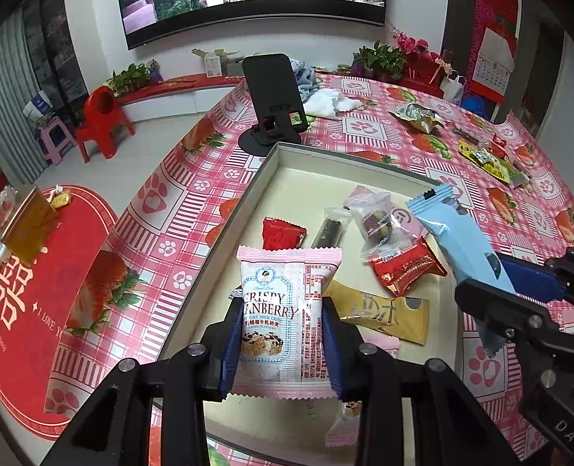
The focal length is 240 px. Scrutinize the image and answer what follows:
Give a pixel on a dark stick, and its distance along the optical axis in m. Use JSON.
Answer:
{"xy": [330, 230], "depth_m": 0.213}

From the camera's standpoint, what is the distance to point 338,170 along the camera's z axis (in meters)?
0.274

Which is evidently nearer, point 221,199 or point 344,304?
point 344,304

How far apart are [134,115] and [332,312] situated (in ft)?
7.197

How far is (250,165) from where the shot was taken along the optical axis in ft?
0.987

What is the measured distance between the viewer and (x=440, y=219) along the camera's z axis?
10.2 cm

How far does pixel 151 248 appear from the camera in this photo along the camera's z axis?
0.212 metres

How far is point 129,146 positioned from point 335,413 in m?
1.960

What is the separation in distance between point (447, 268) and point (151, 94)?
2.001m

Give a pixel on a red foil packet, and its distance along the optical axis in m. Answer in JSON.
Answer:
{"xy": [407, 271], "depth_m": 0.182}

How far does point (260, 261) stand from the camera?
12.1 centimetres

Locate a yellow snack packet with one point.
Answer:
[488, 162]

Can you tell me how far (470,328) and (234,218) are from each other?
0.250 metres

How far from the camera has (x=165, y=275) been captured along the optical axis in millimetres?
200

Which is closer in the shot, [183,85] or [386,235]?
[386,235]

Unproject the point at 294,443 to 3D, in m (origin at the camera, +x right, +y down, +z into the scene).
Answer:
(0.007, 0.147, 0.118)

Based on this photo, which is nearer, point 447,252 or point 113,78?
point 447,252

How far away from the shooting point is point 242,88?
410mm

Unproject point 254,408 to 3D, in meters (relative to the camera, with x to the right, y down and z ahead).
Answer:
(-0.023, 0.125, 0.135)

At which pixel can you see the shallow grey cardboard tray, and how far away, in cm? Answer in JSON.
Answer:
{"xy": [272, 162], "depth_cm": 26.9}

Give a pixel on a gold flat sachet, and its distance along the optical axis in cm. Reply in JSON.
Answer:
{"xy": [384, 313], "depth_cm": 16.1}

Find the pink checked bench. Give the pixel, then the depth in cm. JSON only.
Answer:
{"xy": [179, 197], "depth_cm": 25.4}

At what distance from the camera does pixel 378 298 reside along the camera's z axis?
0.556 ft
